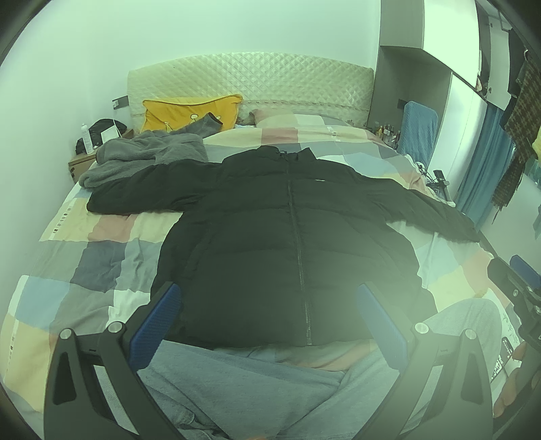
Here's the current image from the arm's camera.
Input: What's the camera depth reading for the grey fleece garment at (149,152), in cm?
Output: 70.0 centimetres, roughly.
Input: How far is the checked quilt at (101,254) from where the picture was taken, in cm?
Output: About 41.1 centimetres.
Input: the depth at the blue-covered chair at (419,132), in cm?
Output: Estimated at 98.6 centimetres.
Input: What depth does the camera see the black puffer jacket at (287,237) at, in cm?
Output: About 39.2 centimetres.
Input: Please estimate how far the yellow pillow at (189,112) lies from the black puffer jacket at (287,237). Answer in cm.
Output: Approximately 106.7 centimetres.
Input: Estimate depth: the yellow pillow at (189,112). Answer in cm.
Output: About 104.4 centimetres from the camera.
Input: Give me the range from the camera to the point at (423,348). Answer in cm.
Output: 5.0 centimetres or so.
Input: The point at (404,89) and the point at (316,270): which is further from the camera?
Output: That's the point at (404,89).
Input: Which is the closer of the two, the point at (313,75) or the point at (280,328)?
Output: Should be the point at (280,328).
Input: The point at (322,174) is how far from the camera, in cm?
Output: Approximately 63.9 centimetres.
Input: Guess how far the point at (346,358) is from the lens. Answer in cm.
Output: The point at (346,358) sits about 28.8 centimetres away.
